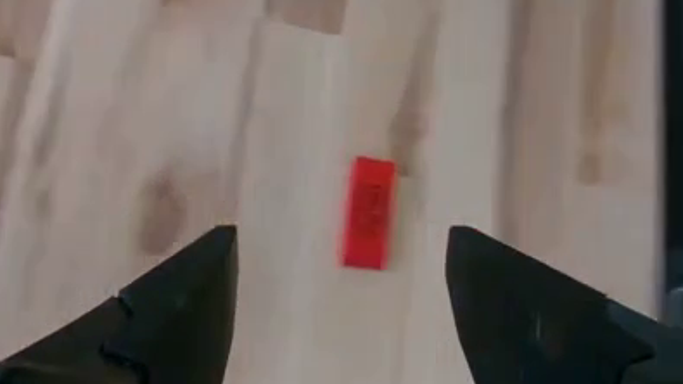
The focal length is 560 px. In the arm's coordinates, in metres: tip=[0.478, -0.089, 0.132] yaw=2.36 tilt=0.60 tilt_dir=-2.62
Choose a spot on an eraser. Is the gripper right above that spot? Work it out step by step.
Eraser: pixel (370, 211)
Going straight down, the gripper lands at: (269, 274)
Gap right in the image ≈ 0.046 m
Gap up in the image ≈ 0.027 m
Image right, in the arm's axes = (cos(yaw), sin(yaw)) = (cos(2.36), sin(2.36)) = (-0.710, 0.704)
Image up, in the arm's axes = (-sin(yaw), cos(yaw)) = (-0.704, -0.710)
Move = gap right · image right + gap up · image up = 0.046 · (-0.710, 0.704) + 0.027 · (-0.704, -0.710) = (-0.052, 0.013) m
Goal = tip + move = (0.478, -0.089) + (-0.052, 0.013) = (0.426, -0.076) m
Distance to move = √((-0.052)² + 0.013²) = 0.054 m
Lined up (within 0.02 m)? 0.054 ≥ 0.02, so no
